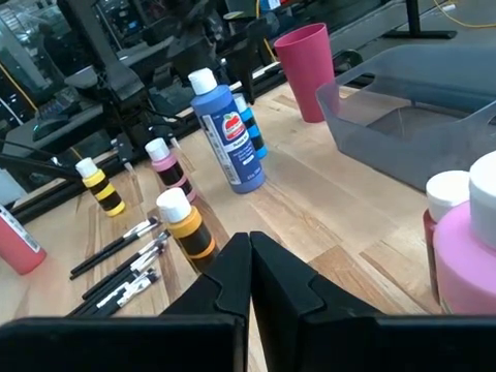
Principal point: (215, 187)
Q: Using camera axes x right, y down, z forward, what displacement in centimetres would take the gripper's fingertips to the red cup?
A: (10.1, -21.4, 35.2)
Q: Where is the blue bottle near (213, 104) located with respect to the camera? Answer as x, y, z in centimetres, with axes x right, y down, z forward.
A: (-1.1, -9.5, 38.5)
